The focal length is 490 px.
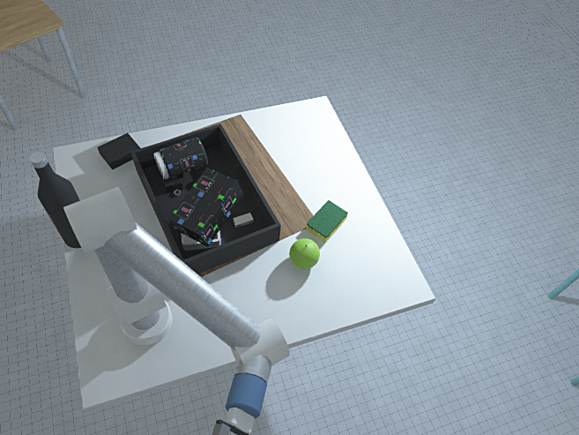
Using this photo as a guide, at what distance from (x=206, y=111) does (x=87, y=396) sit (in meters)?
1.902

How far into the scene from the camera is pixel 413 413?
6.137 ft

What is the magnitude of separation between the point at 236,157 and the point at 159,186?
226 millimetres

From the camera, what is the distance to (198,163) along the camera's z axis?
51.71 inches

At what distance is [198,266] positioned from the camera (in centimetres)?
118.9

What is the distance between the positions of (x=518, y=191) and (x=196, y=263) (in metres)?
1.956

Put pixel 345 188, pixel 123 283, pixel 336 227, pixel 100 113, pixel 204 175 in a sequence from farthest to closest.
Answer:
1. pixel 100 113
2. pixel 345 188
3. pixel 336 227
4. pixel 204 175
5. pixel 123 283

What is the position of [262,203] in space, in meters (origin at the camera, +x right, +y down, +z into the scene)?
(-0.071, -0.037, 1.275)

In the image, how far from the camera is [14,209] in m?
2.257

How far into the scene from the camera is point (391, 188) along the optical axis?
2478 millimetres

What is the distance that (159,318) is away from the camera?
111.3cm

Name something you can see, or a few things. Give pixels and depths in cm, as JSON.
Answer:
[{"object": "bottle", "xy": [55, 197], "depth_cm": 107.6}, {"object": "box", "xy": [206, 206], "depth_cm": 116.7}, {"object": "block", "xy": [242, 220], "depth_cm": 129.8}]

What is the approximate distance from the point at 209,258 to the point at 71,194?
1.114 feet

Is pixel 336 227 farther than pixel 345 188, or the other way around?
pixel 345 188

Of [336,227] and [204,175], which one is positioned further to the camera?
[336,227]

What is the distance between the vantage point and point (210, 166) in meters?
1.408

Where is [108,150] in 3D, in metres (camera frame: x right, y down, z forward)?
(-0.504, -0.187, 1.380)

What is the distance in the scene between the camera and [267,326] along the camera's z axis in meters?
0.978
